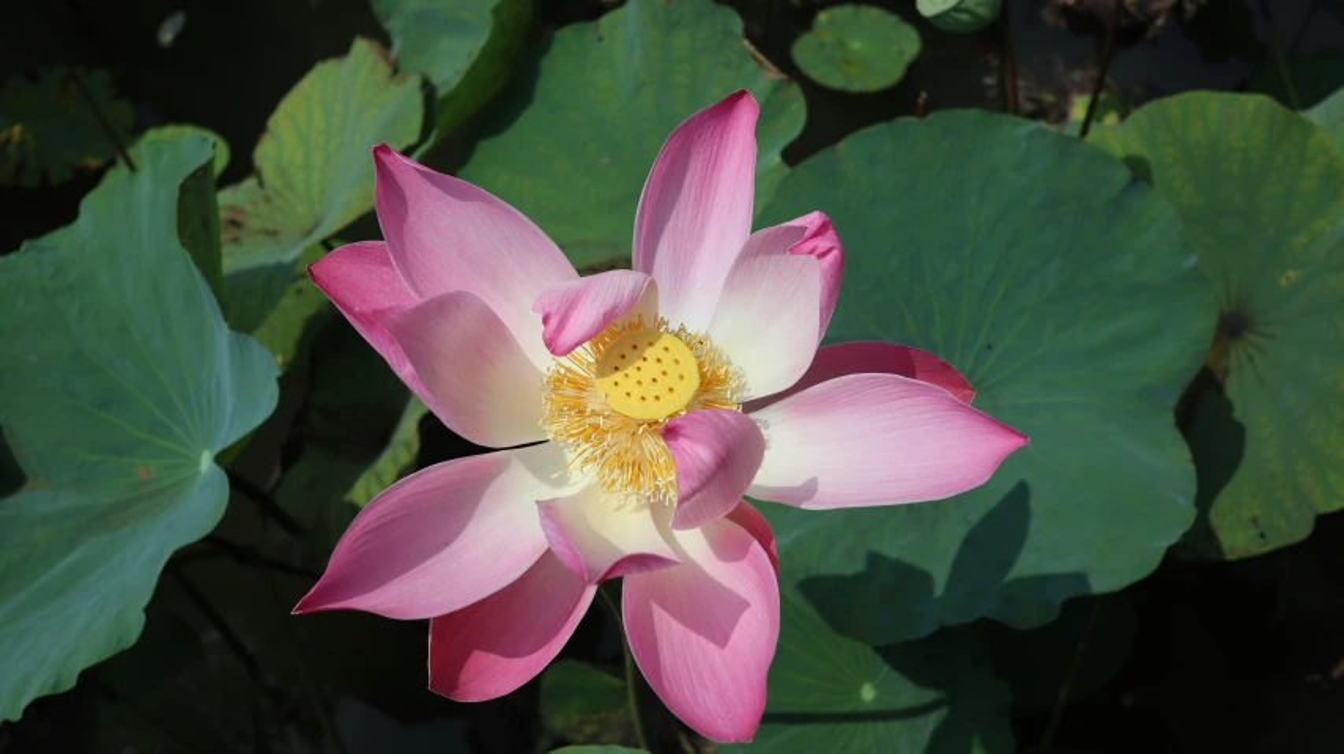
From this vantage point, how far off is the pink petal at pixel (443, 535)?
14.2 in
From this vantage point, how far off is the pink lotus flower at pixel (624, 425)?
15.3 in
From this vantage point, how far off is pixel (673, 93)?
22.6 in
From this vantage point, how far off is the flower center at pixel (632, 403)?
15.2 in
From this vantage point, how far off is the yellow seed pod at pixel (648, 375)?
15.2 in
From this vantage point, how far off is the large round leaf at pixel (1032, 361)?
19.0 in
